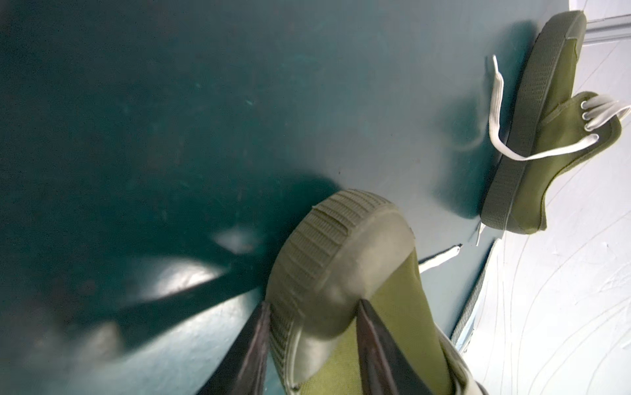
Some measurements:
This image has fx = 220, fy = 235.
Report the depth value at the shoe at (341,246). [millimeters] 83
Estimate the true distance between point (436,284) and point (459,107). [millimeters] 209
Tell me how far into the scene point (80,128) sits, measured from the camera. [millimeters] 55
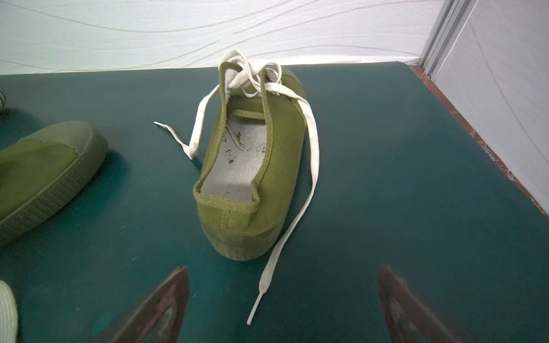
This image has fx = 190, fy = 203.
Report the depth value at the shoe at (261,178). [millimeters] 155
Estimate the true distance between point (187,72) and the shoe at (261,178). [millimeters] 354
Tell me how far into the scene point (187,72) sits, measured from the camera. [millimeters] 397
